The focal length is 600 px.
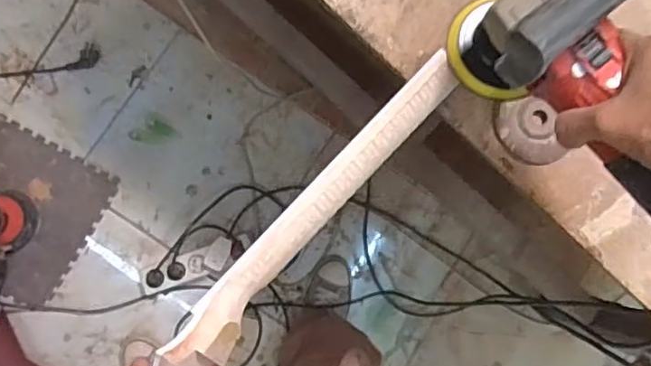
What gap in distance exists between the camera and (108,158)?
1.246 metres

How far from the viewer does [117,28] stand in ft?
4.108

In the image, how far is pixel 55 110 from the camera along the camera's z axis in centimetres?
123.8

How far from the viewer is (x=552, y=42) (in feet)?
1.160

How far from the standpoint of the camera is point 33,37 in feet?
4.055

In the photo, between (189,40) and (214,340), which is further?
(189,40)

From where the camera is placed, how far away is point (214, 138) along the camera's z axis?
126.2cm

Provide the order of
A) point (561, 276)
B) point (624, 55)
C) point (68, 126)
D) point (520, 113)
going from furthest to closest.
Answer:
1. point (68, 126)
2. point (561, 276)
3. point (520, 113)
4. point (624, 55)

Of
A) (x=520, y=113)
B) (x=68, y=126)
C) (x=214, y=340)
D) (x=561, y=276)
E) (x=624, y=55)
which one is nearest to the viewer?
(x=624, y=55)

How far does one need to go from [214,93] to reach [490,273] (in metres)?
0.698

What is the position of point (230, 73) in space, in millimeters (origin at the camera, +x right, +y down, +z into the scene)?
(-203, -234, 1268)

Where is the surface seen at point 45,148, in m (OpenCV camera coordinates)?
(-0.572, -0.072, 1.229)

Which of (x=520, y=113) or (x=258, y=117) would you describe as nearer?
(x=520, y=113)

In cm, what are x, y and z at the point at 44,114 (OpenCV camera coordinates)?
(-57.9, -14.3, 123.4)

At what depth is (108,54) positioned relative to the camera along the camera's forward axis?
125.3 centimetres

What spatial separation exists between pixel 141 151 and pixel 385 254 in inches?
21.97

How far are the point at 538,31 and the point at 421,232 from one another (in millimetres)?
973

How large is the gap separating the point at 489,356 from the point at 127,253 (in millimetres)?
786

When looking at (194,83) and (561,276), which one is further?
(194,83)

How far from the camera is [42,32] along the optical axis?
1236mm

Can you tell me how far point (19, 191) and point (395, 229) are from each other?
768mm

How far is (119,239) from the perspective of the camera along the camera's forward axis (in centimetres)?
124.4

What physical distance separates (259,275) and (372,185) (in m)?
0.833
